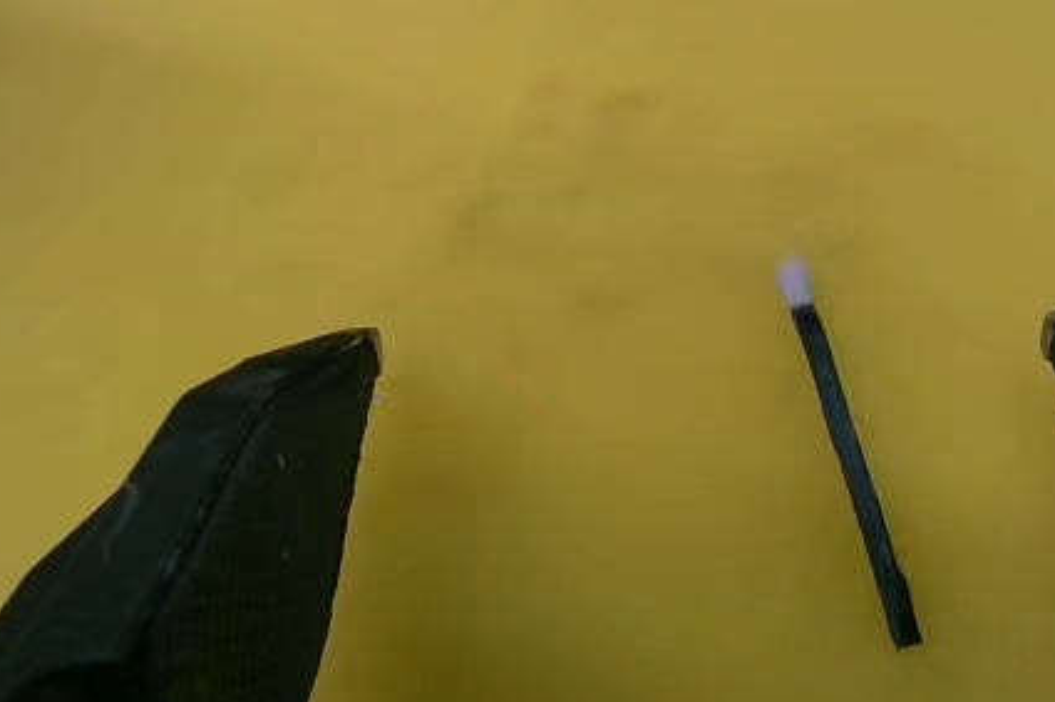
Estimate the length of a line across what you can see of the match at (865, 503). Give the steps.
True span ≈ 5.0 cm
Edges: (788, 260), (911, 645)
Span in the image = √((911 − 788)² + (645 − 260)²) = 404 px
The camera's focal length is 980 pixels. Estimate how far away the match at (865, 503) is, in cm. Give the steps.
Distance from the camera = focal length × true span ÷ span in the image = 980 × 5.0 ÷ 404 = 12.1 cm
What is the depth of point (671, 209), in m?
0.14
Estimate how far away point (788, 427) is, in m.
0.12
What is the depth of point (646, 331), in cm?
12.5
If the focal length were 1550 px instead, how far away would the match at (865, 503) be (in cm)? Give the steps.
Distance from the camera = focal length × true span ÷ span in the image = 1550 × 5.0 ÷ 404 = 19.2 cm
